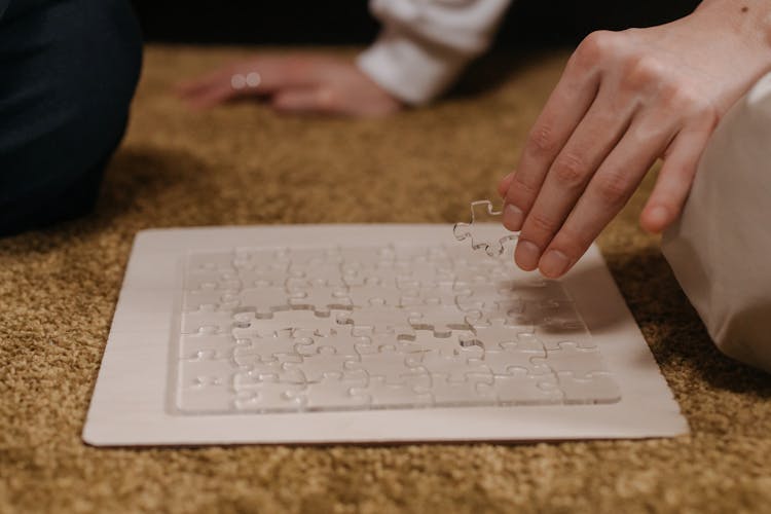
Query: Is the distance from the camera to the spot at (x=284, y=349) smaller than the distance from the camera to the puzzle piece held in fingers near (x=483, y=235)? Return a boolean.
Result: True
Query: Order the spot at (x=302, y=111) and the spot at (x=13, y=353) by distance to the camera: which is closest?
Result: The spot at (x=13, y=353).
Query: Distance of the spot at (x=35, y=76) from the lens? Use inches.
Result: Around 21.1 inches.
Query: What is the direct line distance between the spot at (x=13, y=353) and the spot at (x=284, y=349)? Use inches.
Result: Around 3.9 inches.
